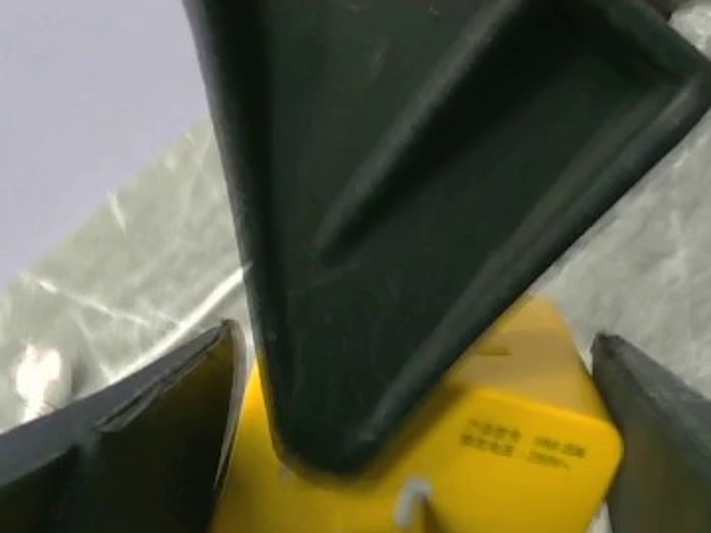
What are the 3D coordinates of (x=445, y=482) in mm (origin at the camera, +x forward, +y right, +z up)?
(118, 14, -33)

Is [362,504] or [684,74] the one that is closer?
[684,74]

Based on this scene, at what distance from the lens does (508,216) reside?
0.10 metres

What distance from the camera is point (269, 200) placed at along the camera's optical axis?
0.339 ft

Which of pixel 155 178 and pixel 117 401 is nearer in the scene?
pixel 117 401

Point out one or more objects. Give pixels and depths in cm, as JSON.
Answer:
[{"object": "prongs", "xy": [415, 512], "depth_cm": 11.9}]

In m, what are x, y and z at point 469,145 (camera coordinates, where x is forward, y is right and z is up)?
(0.096, 0.014, 0.015)

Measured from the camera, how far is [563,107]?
0.09 metres

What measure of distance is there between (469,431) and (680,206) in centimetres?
30.6

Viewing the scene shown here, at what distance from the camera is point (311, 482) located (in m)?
0.12

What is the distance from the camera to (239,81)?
9.6cm

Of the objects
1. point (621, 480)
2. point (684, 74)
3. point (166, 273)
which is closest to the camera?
point (684, 74)

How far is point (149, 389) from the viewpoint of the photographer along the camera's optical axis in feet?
0.37

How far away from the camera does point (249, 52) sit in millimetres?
97

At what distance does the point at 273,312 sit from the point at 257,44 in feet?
0.12

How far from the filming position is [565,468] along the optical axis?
0.12 m

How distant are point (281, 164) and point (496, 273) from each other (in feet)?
0.10
